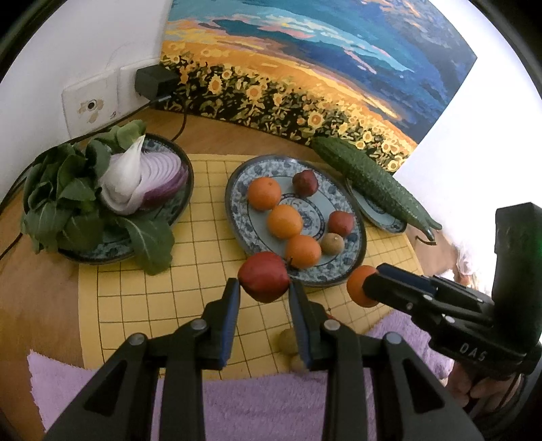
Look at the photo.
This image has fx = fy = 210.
Camera-to-surface at column 269, row 306 range, in centimetres? Digits only.
=> 17.5
Tell me the distance from the viewpoint to the red apple near column 264, row 276. Report lengths in centimetres. Digits only.
=> 11.3
Please tell me the depth of the yellow mat near column 142, row 305 as seen from the camera. Report lengths in centimetres. Digits only.
=> 14.0
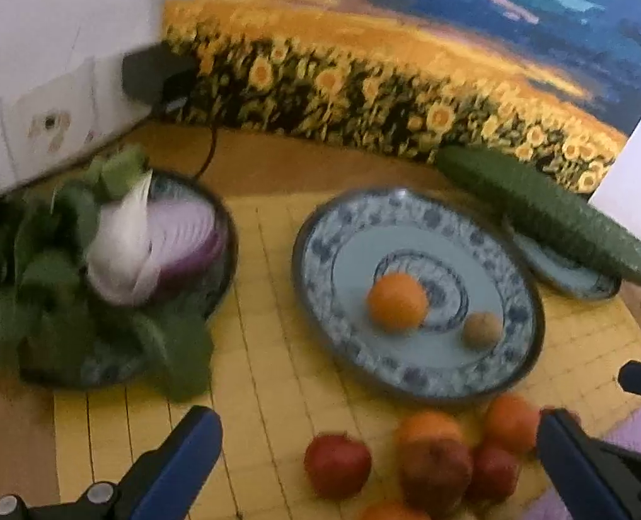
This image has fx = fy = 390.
Camera-to-surface at column 527, row 206 range, in centimetres? Digits only.
=> 28.2
Tell me the distance from the viewpoint to the surface at column 375, row 272. Report lengths in centimetres. Digits only.
=> 25.3
Please tell me the depth of the surface at column 382, row 65 as seen from the camera. Report lengths in centimetres. Digits only.
=> 31.0
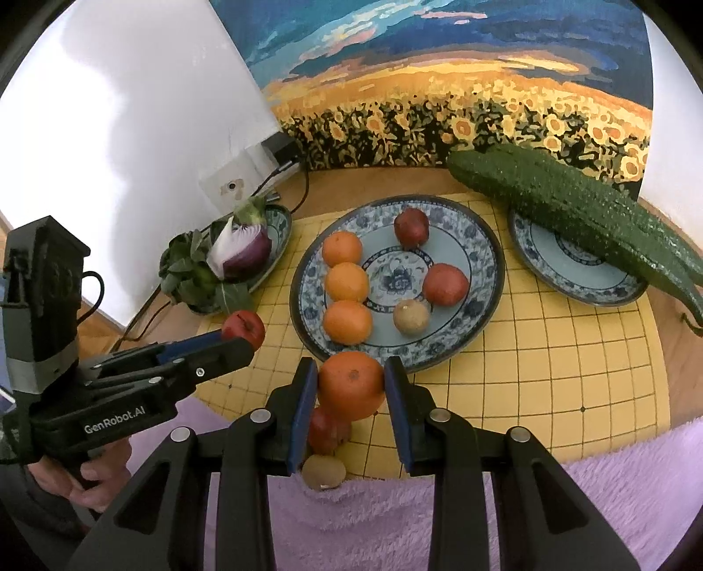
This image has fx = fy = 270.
Camera-to-surface at column 542, row 435 range, in centimetres? Digits only.
=> 11.6
Tell me the distance from the viewpoint to the orange near column 352, row 384. Report lengths in centimetres. Digits only.
=> 11.5
Please tell me the depth of the surface at column 299, row 513 as seen from the camera. Report lengths in centimetres. Digits only.
=> 13.3
